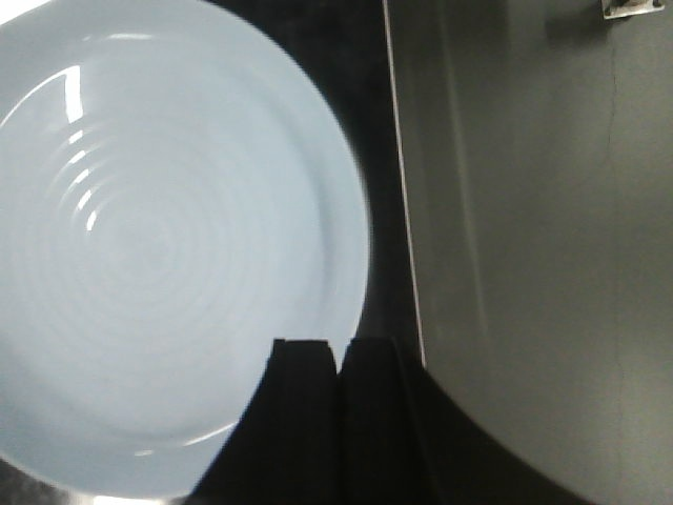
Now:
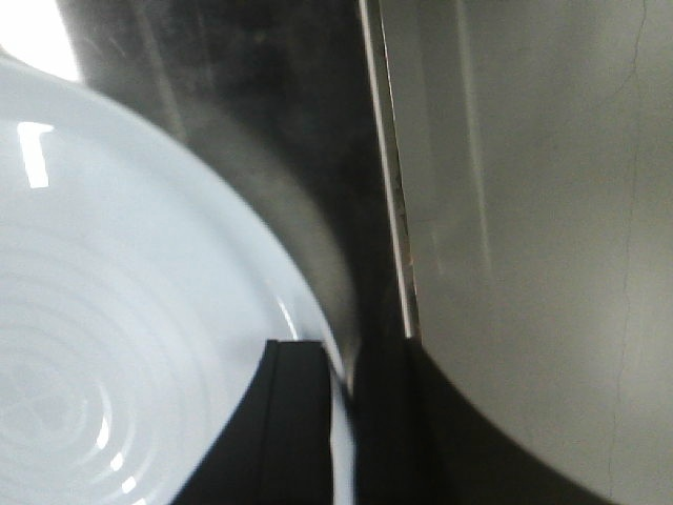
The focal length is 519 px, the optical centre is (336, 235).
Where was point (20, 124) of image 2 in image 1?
[161, 51]
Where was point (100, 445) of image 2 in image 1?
[183, 273]
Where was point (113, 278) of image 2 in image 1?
[203, 157]
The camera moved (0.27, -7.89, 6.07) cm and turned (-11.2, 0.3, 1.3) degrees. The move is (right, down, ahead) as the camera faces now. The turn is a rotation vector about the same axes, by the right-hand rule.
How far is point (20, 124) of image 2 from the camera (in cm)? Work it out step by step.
In image 1: (161, 51)
Lens distortion: small
Corrected for the turn = (161, 51) rotated by (11.2, -0.3, -1.3) degrees = (135, -69)
Disparity in y = -69 − 124 = -193 px
Pixels from centre = -69 − 235 = -304 px
Depth = (focal length × move down − pixels from centre × move ahead) / disparity = (519 × (-7.89) − (-304) × 6.07) / (-193) = (-4094.91 − (-1845.28)) / (-193) = -2249.63 / (-193) = 11.7 cm
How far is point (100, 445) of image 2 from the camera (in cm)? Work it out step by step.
In image 1: (183, 273)
Lens distortion: small
Corrected for the turn = (183, 273) rotated by (11.2, -0.3, -1.3) degrees = (179, 175)
Disparity in y = 175 − 445 = -270 px
Pixels from centre = 175 − 235 = -60 px
Depth = (focal length × move down − pixels from centre × move ahead) / disparity = (519 × (-7.89) − (-60) × 6.07) / (-270) = (-4094.91 − (-364.2)) / (-270) = -3730.71 / (-270) = 13.8 cm
